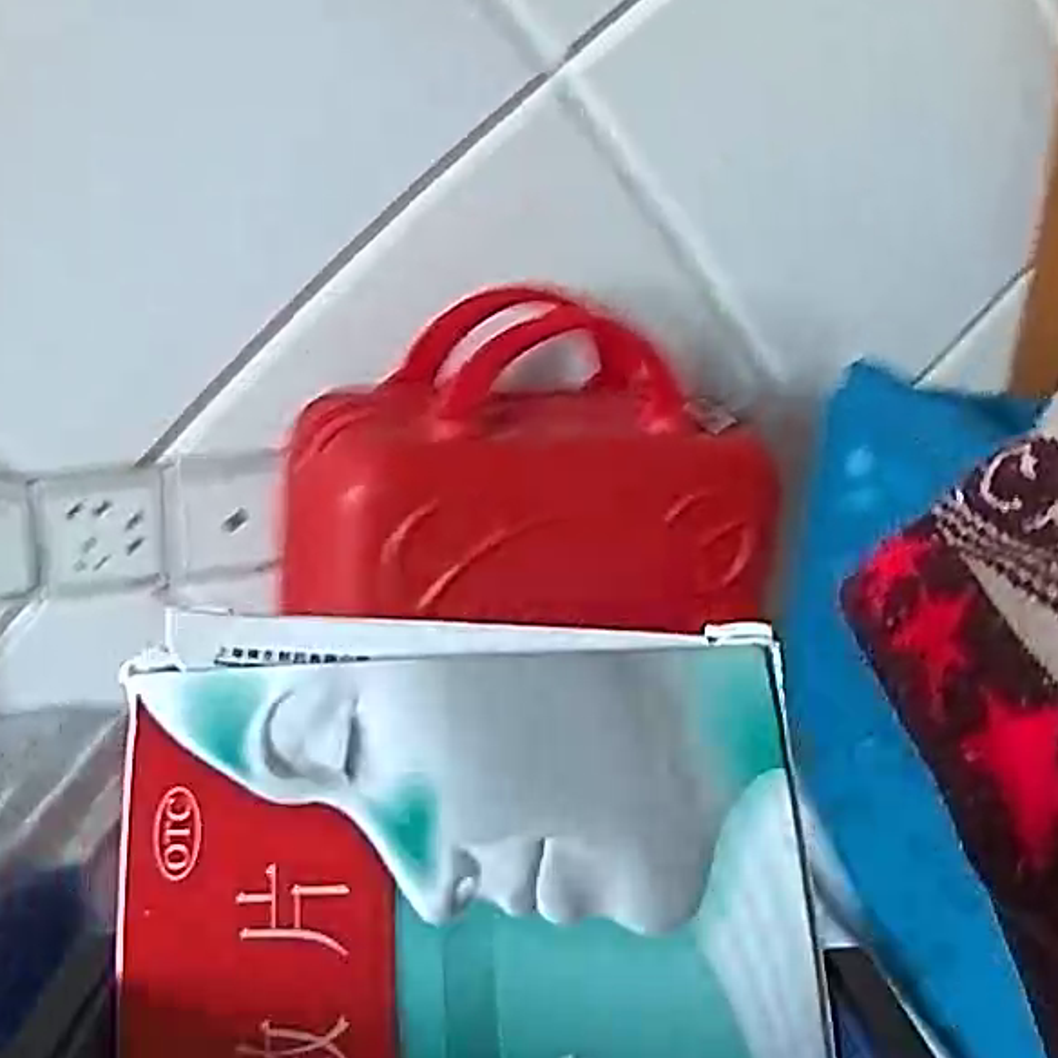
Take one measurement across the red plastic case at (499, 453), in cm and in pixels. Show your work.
True span ≈ 27.9 cm
Opposite edges: (290, 443), (775, 467)
Span in the image = sqrt((775 - 290)^2 + (467 - 443)^2) = 486 px
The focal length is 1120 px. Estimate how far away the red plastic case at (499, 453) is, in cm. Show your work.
Depth = focal length * true span / span in the image = 1120 * 27.9 / 486 = 64.3 cm
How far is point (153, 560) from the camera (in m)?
0.69
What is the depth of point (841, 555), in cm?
53.6
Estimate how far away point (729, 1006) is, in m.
0.09
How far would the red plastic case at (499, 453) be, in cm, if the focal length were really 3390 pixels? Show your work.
Depth = focal length * true span / span in the image = 3390 * 27.9 / 486 = 194.6 cm
